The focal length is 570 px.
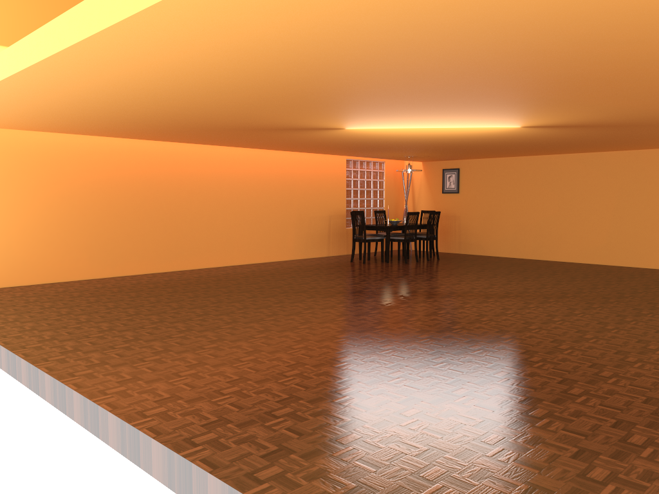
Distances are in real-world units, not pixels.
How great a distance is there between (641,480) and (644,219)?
7282 mm

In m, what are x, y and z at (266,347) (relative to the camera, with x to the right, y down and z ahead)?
(-0.42, 0.67, 3.80)

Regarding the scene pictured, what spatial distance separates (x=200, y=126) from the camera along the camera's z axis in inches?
224

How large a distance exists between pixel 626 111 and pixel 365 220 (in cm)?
619

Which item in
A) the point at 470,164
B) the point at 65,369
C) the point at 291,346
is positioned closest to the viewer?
the point at 65,369

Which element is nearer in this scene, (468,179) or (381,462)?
(381,462)

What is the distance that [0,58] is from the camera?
3.50 meters

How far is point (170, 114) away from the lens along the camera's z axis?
4.93 meters

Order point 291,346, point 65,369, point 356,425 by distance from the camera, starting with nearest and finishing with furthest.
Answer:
1. point 356,425
2. point 65,369
3. point 291,346

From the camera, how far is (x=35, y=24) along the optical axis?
6.45 m

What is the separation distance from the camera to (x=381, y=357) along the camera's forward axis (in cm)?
357

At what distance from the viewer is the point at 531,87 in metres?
3.72

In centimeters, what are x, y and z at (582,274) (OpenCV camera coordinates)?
(334, 37, 754)

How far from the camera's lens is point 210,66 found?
3.14 meters

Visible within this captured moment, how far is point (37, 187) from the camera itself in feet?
21.5

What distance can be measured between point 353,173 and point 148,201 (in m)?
4.02

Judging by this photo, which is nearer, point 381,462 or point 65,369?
point 381,462

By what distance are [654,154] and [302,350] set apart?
6.82 meters

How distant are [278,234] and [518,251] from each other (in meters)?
4.08

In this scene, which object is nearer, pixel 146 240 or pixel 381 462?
pixel 381 462

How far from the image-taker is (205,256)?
821 cm

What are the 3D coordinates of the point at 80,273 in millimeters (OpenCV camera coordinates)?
(-3039, 318, 6973)

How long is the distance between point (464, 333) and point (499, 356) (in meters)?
0.63
